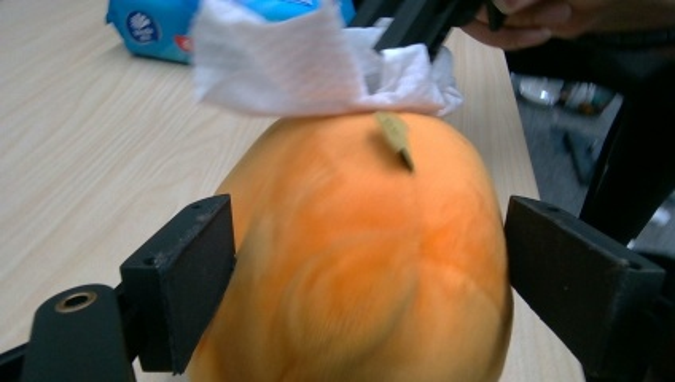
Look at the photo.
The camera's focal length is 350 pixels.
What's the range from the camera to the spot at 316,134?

That's 107 millimetres.

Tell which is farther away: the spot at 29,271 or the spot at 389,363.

My answer is the spot at 29,271.

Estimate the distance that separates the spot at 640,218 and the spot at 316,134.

Straight line: 439 millimetres.

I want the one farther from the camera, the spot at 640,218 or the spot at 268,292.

It would be the spot at 640,218.

